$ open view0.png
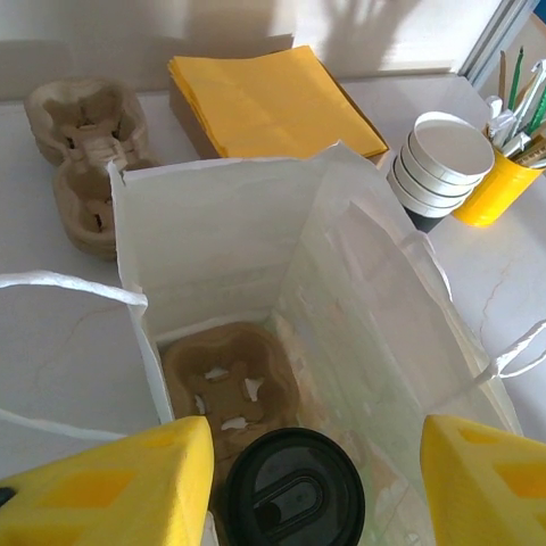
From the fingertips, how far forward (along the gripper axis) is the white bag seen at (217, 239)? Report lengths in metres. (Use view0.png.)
0.186 meters
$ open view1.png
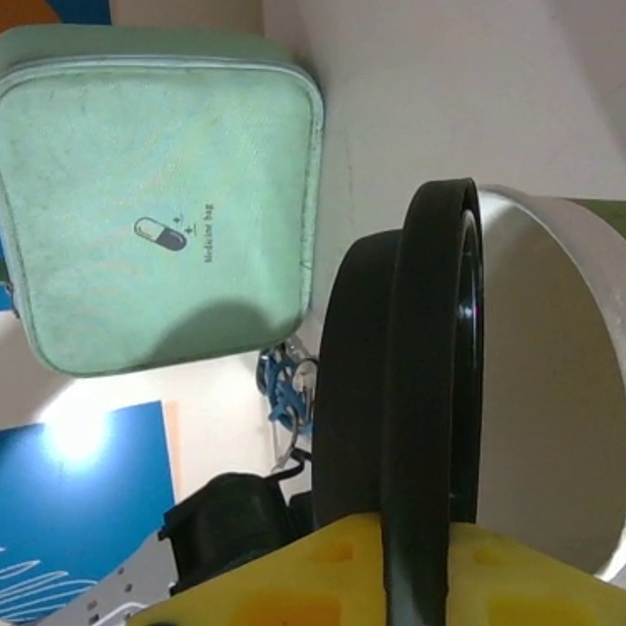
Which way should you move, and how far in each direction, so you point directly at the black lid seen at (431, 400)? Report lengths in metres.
0.001 meters right / 0.027 meters up
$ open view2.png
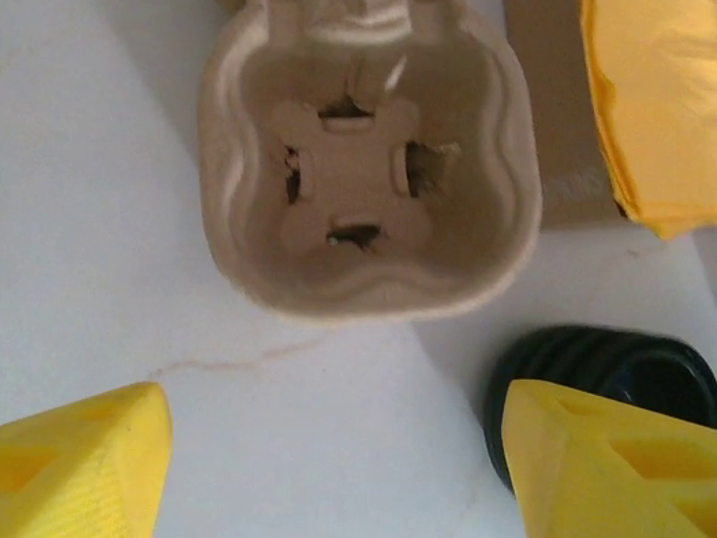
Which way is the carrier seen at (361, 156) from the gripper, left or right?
right
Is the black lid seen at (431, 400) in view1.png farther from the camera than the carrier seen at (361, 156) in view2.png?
nope
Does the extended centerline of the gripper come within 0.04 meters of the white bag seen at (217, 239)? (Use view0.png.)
nope
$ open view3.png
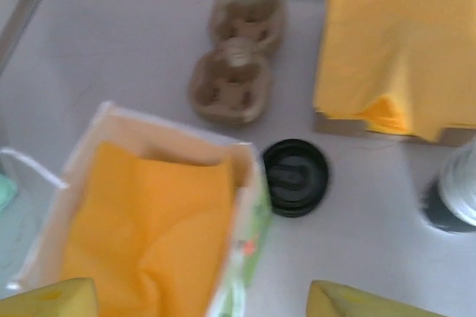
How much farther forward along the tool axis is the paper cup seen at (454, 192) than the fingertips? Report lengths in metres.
0.208 meters
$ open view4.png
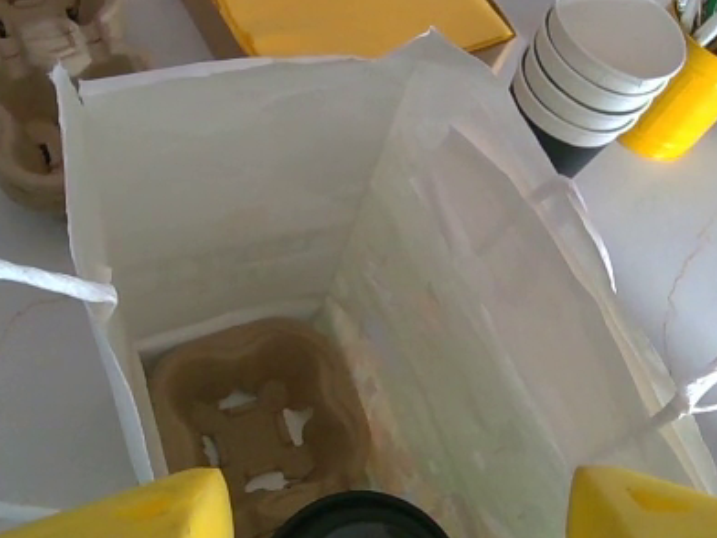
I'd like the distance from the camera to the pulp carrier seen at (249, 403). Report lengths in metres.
0.413 meters
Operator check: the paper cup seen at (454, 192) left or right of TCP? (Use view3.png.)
right
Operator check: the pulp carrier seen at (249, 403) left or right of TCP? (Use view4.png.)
left
